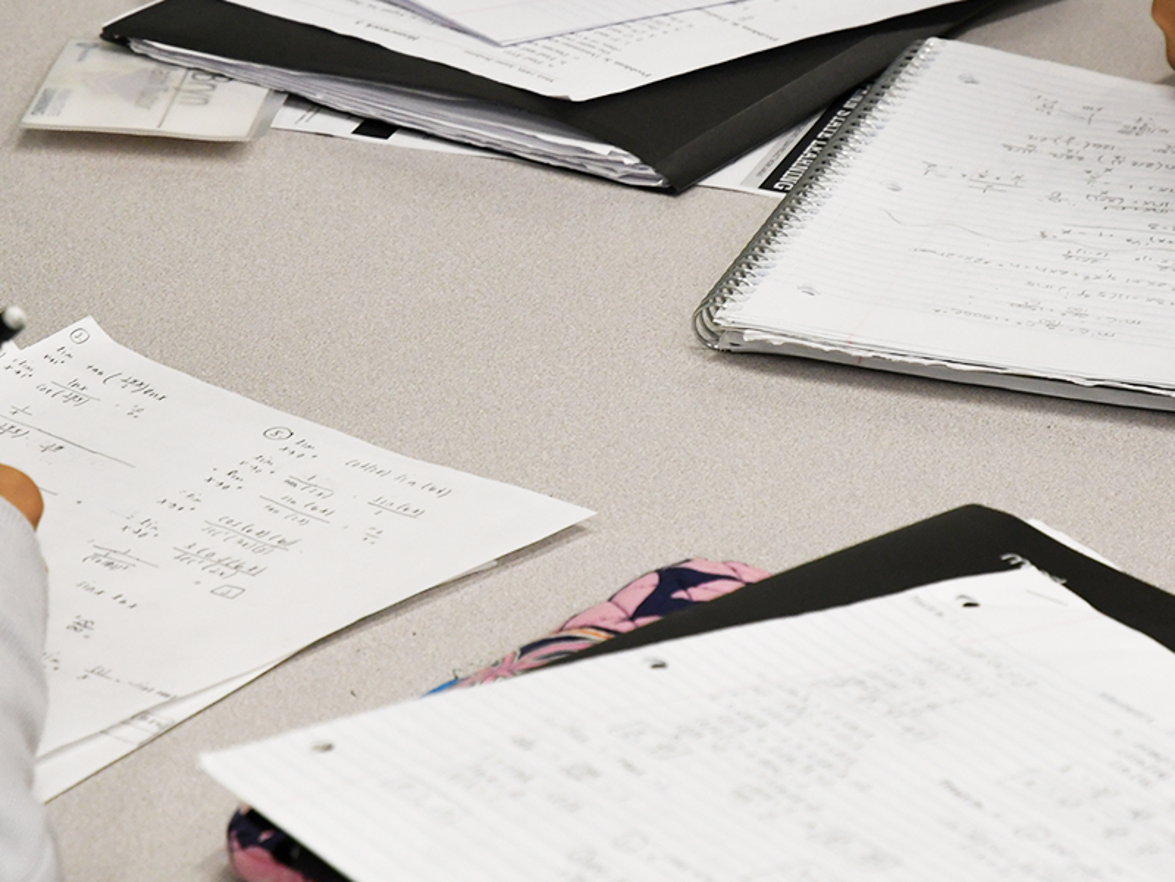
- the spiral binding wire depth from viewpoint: 1003 millimeters
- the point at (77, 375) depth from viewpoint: 906 millimeters
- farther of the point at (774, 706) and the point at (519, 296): the point at (519, 296)
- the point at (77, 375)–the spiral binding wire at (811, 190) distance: 379 millimeters
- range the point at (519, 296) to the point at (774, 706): 338 millimeters
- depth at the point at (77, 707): 754 millimeters
